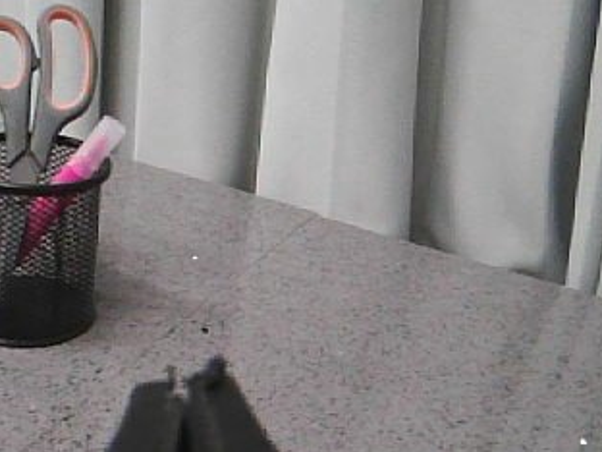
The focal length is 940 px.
Compute the depth of point (587, 128) in camera coordinates. A rough figure will do. Don't use digits. Answer: sixty-eight centimetres
Compute the depth of point (456, 134) in camera coordinates. A rough figure will do. Don't use digits. Answer: seventy-two centimetres
Estimate depth: point (516, 120). A rough figure will do. Don't use digits. Answer: seventy centimetres
What's the camera depth reading for point (423, 153)? A rough figure will do. Don't use digits. Answer: seventy-three centimetres
Not the pixel distance, the real one: how far is point (516, 120) from point (423, 153)? A rough figure will do. Don't use digits. Answer: seven centimetres
Please verify whether the lens is less than 100 centimetres from point (215, 234). Answer: yes
closest to cam between point (554, 130) and point (126, 66)? Answer: point (554, 130)
